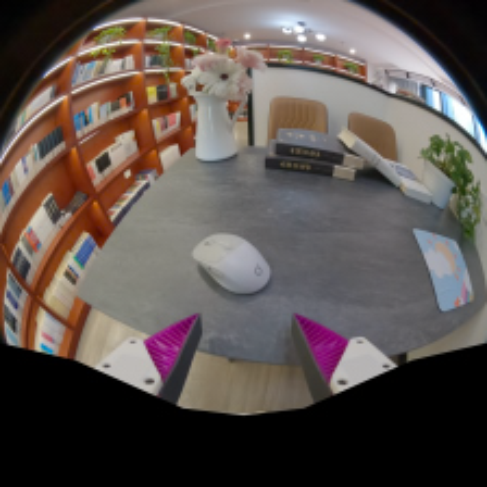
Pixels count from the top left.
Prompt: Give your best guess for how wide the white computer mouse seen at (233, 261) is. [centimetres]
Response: Roughly 5.7 centimeters

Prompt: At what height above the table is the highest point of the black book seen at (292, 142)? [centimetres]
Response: Roughly 6.9 centimeters

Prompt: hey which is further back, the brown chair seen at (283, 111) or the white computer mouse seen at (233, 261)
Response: The brown chair

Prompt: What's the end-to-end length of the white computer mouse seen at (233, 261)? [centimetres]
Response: Roughly 9.2 centimeters

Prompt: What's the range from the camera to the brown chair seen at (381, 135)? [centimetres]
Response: Roughly 78.0 centimeters

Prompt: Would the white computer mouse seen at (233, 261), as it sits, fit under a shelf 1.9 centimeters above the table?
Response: No

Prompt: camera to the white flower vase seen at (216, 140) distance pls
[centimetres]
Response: Roughly 46.1 centimeters

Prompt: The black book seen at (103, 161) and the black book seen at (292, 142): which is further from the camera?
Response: The black book seen at (103, 161)

